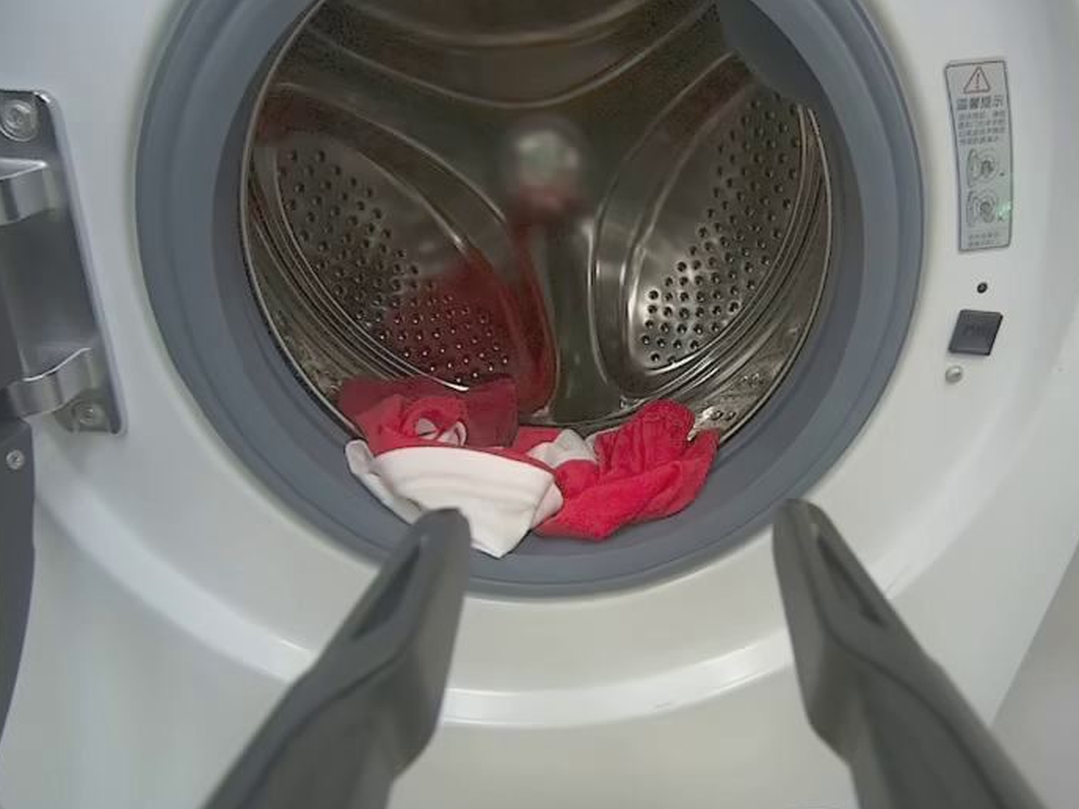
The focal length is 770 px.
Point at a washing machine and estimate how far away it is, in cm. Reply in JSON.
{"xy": [864, 149], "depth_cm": 30.5}
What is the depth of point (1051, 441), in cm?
36.2
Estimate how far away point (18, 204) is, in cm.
26.2
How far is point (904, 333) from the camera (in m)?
0.34
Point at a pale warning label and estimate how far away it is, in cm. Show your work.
Location: (976, 79)
Edge pixels: (975, 62), (990, 248)
Apparent size = sqrt((990 - 975)**2 + (248 - 62)**2) = 187 px
Real size ~ 7.7 cm
Depth = focal length * real size / apparent size = 770 * 7.7 / 187 = 31.7 cm
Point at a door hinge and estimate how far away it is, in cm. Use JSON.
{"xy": [7, 204], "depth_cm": 25.7}
